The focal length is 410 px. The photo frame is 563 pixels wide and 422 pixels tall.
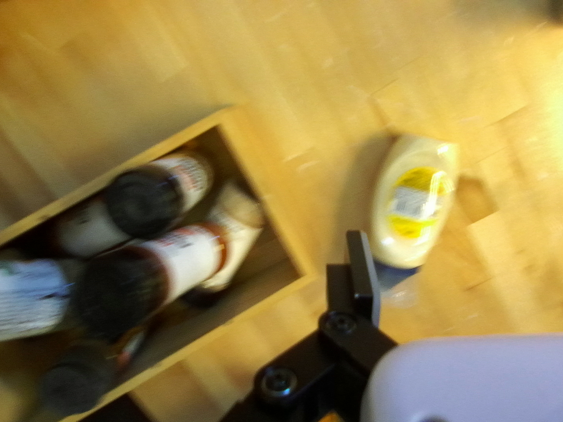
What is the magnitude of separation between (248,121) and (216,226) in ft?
0.318

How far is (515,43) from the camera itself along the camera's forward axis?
1.033 ft

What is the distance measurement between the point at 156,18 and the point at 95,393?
0.285m

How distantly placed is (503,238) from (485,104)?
0.407ft

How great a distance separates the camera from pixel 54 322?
29.7 cm

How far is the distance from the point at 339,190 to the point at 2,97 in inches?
11.63

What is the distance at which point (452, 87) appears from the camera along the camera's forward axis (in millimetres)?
329

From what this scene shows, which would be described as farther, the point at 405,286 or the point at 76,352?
the point at 405,286

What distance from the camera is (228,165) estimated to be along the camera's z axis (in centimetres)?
35.3

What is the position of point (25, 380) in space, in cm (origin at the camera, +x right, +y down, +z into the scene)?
(-21.7, 14.5, 36.3)

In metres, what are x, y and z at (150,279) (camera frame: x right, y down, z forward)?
(-0.074, 0.039, 0.240)

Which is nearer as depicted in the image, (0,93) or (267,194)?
(267,194)

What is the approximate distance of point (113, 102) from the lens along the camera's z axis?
1.173ft

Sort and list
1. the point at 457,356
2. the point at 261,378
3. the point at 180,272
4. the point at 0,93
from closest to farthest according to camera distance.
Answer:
the point at 457,356
the point at 261,378
the point at 180,272
the point at 0,93

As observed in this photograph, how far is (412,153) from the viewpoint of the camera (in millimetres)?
314

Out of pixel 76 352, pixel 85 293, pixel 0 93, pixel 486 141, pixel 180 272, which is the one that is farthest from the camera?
pixel 0 93

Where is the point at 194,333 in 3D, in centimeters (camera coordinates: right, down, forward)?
(-6.9, 9.9, 33.4)

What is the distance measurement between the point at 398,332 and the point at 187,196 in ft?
0.834

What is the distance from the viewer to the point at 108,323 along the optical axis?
0.239m

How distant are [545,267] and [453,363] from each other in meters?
0.369

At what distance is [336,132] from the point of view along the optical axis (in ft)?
1.144

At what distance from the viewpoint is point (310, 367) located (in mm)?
98

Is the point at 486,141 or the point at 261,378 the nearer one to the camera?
the point at 261,378
